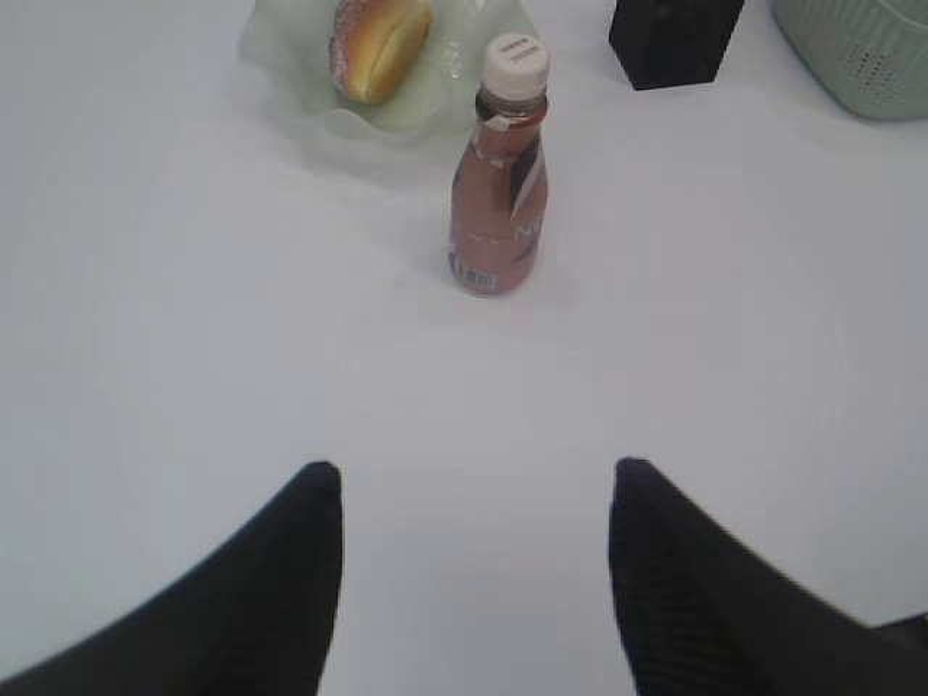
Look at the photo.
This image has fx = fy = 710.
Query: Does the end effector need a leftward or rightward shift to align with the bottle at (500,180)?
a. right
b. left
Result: a
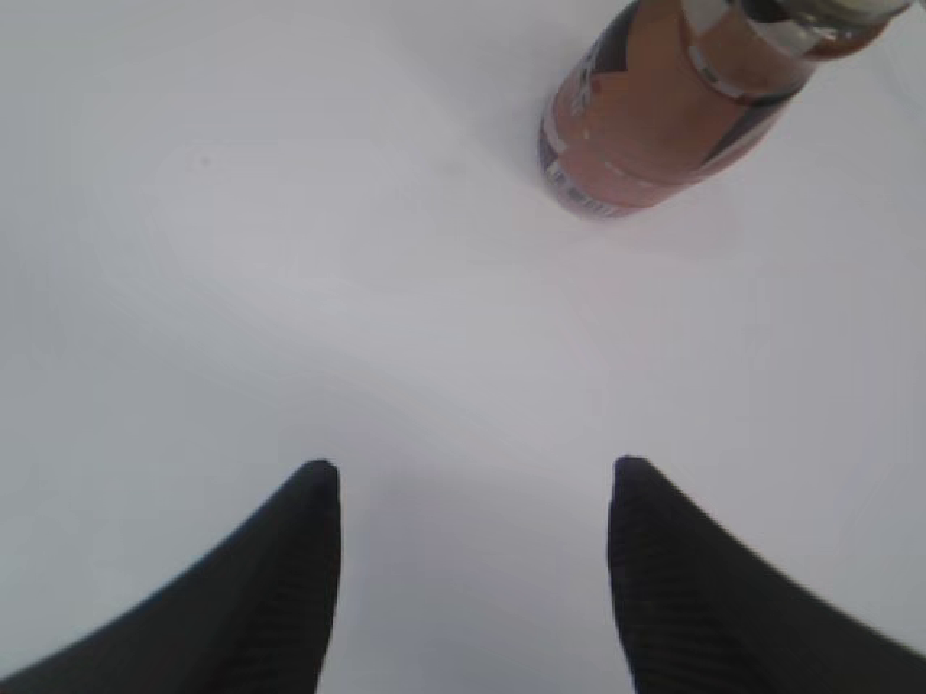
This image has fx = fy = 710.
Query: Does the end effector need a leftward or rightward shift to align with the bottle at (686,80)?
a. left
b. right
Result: b
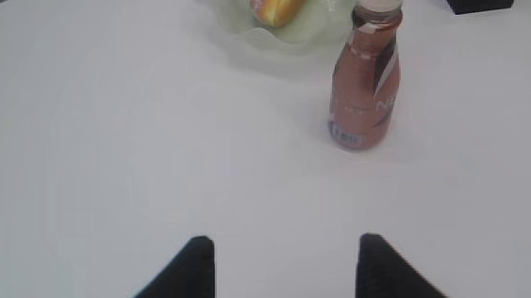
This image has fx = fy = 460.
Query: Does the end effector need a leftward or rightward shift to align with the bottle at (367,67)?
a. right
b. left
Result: a
